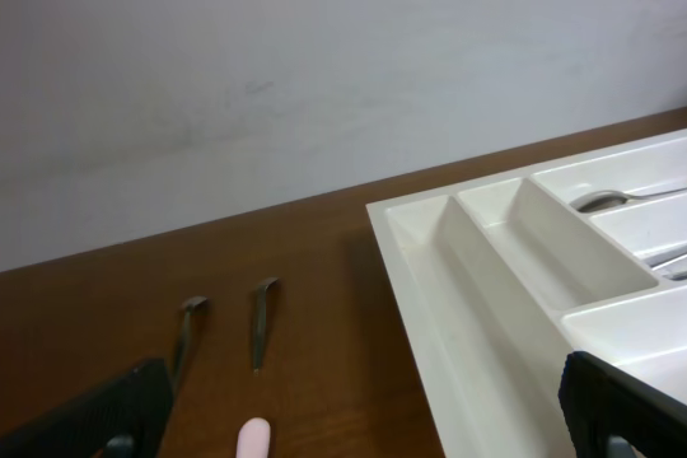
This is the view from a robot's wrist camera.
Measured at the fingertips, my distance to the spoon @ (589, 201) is 43.7 cm.
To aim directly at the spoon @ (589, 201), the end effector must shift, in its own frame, down.
